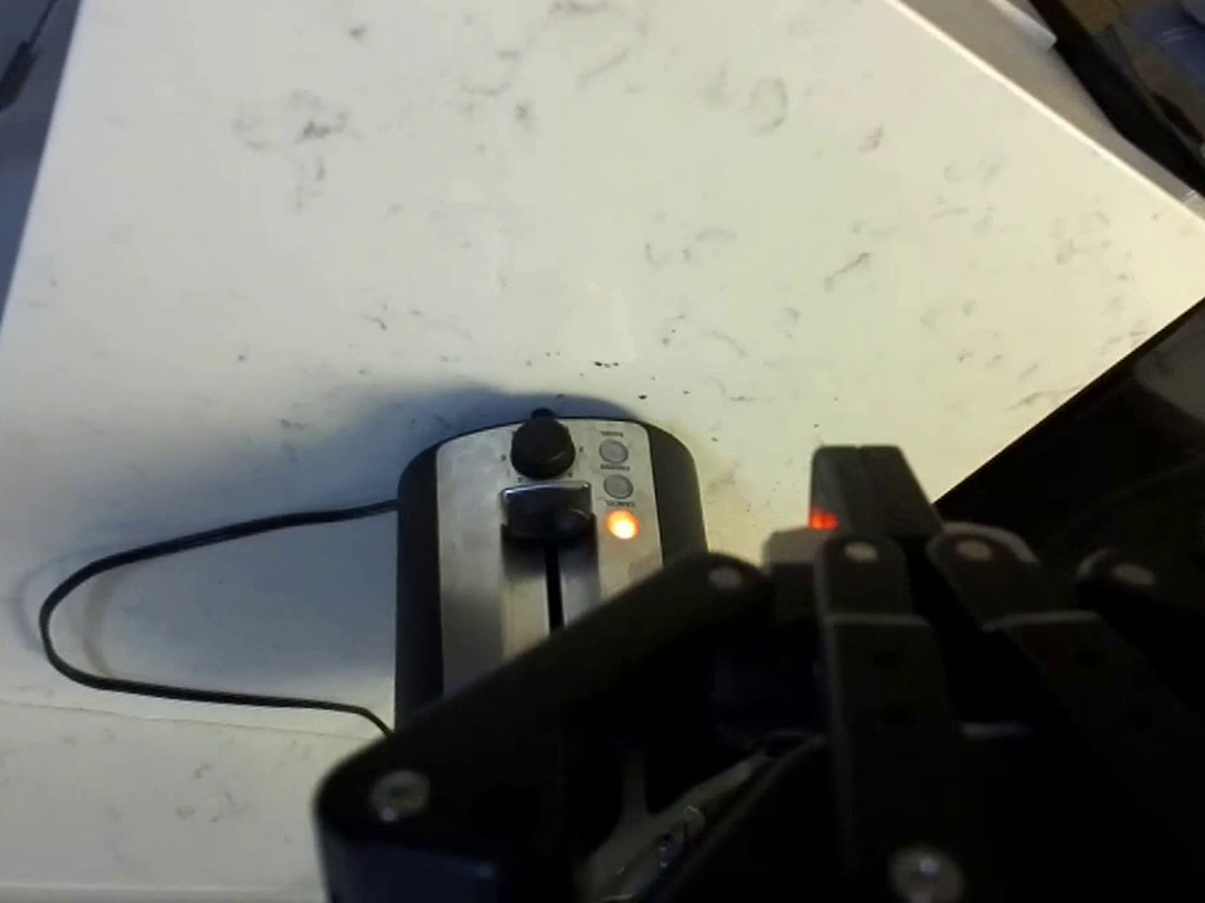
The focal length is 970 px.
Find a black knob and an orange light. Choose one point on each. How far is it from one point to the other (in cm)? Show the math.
Black knob: at (542, 449), depth ~ 43.0 cm
Orange light: at (622, 525), depth ~ 42.8 cm
Difference in the image plane ~ 4.9 cm
Depth difference = 43.0 - 42.8 = 0.2 cm
Distance = sqrt(difference in the image plane**2 + depth difference**2) = sqrt(4.9**2 + 0.2**2) = 4.9 cm
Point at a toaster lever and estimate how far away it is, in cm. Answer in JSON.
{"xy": [549, 515], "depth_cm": 42.8}
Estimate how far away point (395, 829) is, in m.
0.082
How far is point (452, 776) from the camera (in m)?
0.088
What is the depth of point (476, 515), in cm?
42.9
